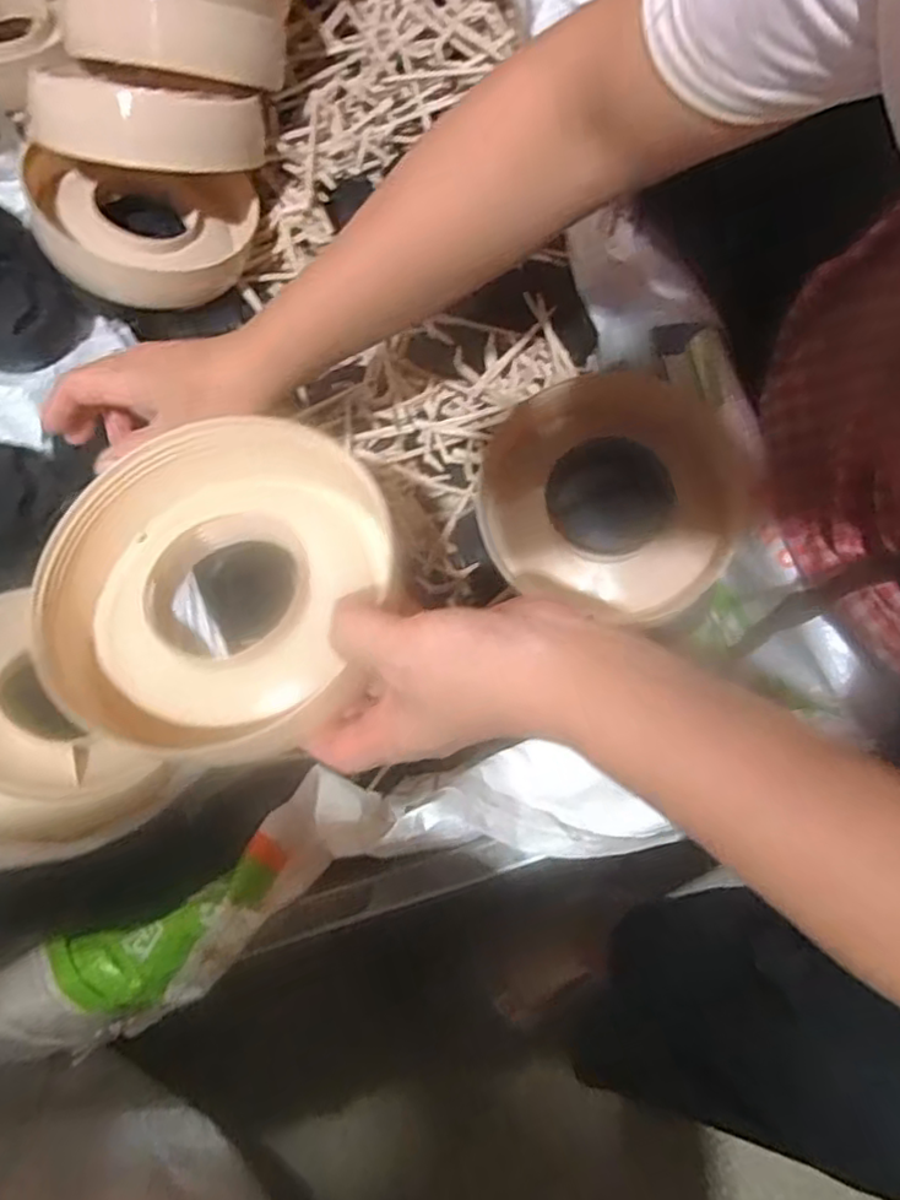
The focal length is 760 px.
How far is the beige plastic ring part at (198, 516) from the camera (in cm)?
35.0
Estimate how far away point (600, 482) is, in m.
0.483
